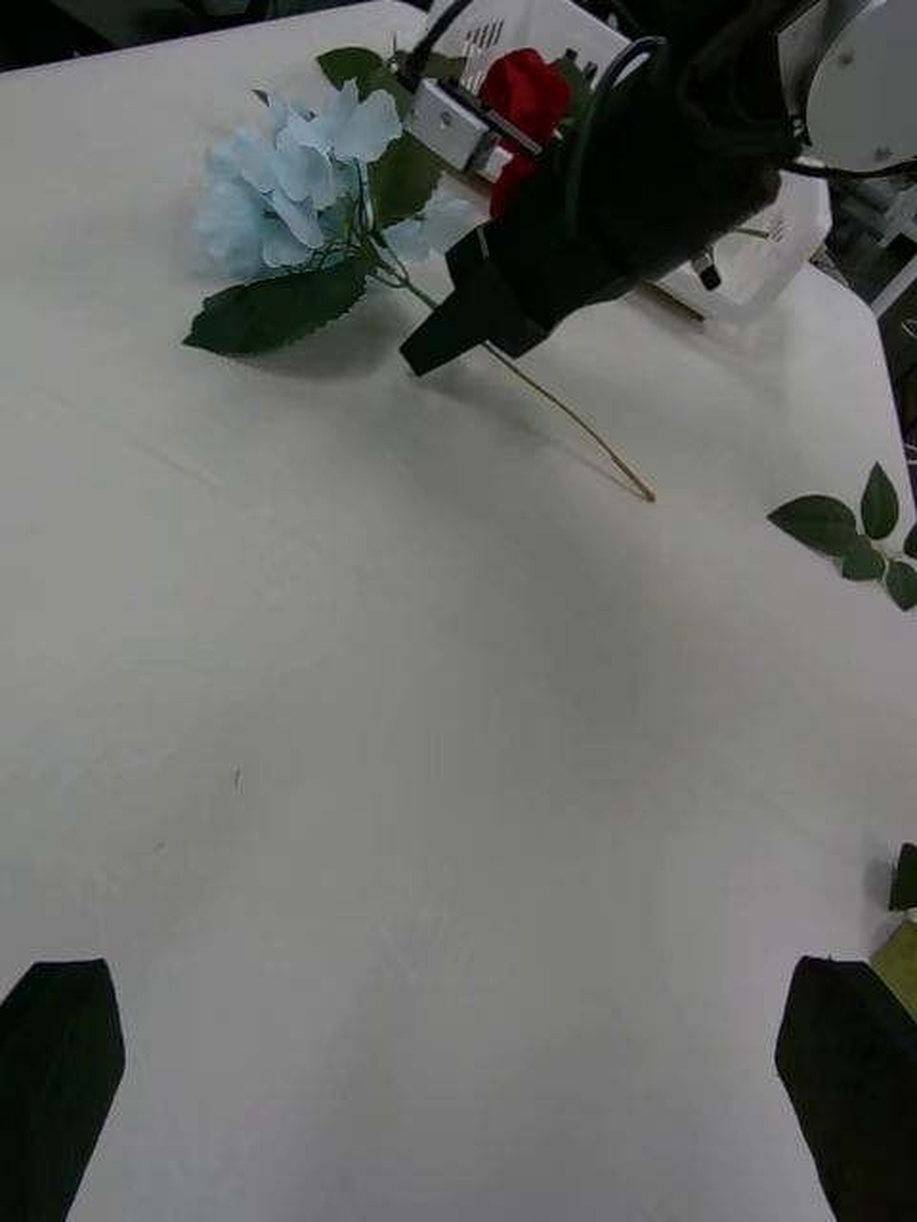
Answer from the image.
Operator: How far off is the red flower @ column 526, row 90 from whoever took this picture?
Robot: 0.649 m from the camera.
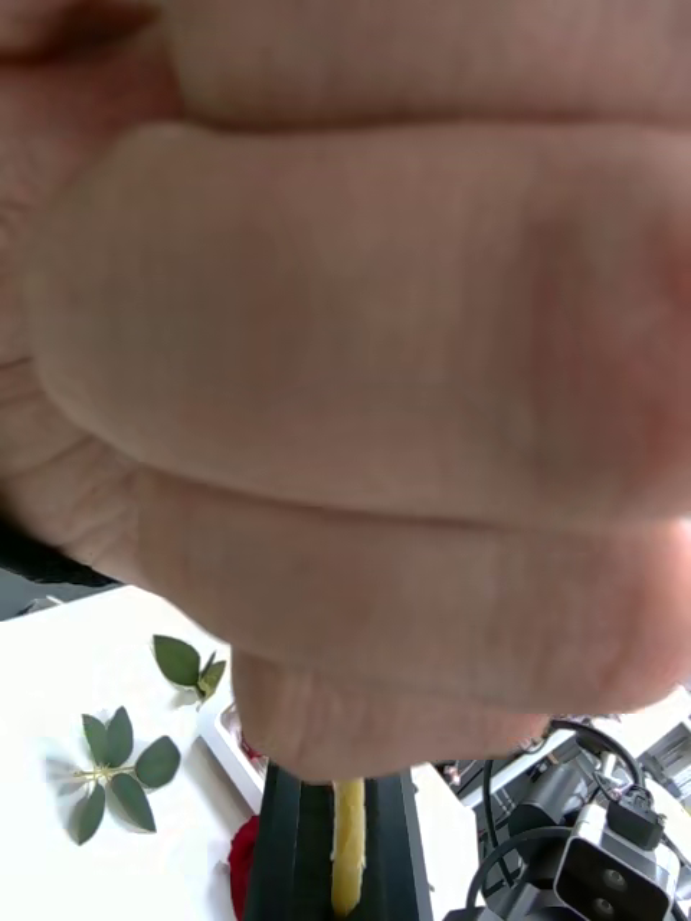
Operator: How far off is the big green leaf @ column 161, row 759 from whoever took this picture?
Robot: 0.535 m from the camera.
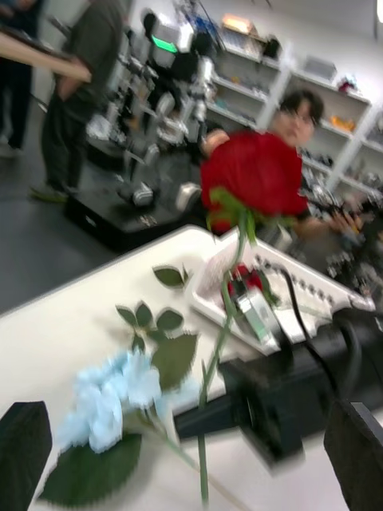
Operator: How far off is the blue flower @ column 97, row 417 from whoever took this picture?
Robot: 0.312 m from the camera.
